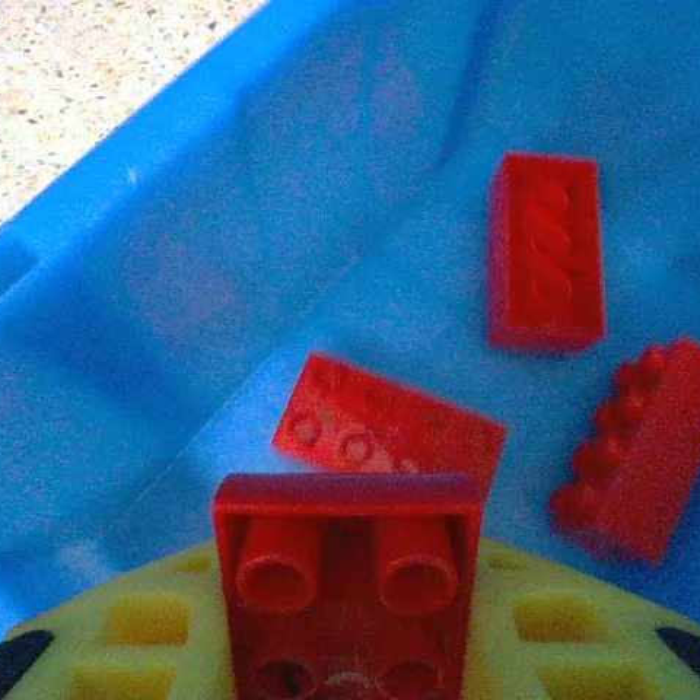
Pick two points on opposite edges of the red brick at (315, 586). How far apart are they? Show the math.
Physical span: about 3.2 cm
Edges: (220, 586), (474, 586)
Apparent span = 474 - 220 = 254 px
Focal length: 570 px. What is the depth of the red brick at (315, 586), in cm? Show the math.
Distance = focal length * physical span / apparent span = 570 * 3.2 / 254 = 7.2 cm
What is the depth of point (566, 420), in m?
0.187
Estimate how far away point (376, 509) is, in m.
0.067
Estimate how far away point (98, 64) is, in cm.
23.3
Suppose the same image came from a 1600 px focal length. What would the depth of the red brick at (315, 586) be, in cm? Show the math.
Distance = focal length * physical span / apparent span = 1600 * 3.2 / 254 = 20.2 cm
